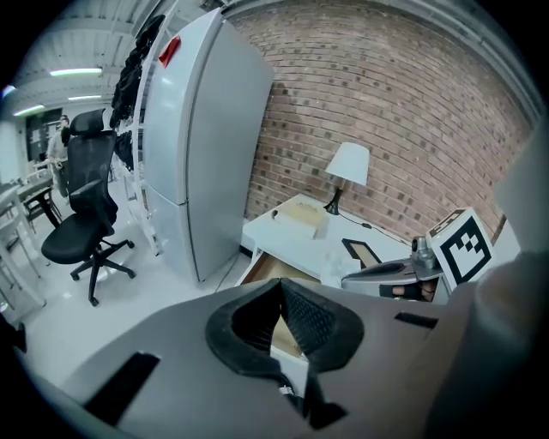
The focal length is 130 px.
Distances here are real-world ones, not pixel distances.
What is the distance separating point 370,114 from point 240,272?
4.764ft

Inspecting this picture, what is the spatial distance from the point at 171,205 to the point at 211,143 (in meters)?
0.338

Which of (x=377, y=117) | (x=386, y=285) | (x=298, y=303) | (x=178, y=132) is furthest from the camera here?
(x=377, y=117)

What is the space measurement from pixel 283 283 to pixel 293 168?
2.733 ft

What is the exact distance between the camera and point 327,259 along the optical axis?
0.639 ft

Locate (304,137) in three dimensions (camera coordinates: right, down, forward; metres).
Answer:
(0.172, -0.502, 0.734)

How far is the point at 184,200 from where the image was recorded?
1.657 ft

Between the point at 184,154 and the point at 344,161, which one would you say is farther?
the point at 344,161

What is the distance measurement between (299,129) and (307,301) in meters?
0.904

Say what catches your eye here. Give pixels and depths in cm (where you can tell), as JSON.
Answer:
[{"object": "red tag", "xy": [168, 50]}, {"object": "grey cabinet", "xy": [201, 145], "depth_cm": 46.4}]

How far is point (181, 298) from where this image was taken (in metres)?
0.703

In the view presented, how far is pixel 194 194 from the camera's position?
54.6 cm

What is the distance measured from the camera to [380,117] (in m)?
0.510

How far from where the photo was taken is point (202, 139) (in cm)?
45.4

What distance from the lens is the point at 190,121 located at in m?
0.372

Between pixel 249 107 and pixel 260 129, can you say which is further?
pixel 260 129

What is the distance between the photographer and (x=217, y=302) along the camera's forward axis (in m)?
0.067

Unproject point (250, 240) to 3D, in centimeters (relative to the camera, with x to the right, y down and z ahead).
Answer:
(-23.1, 20.8, 114.4)
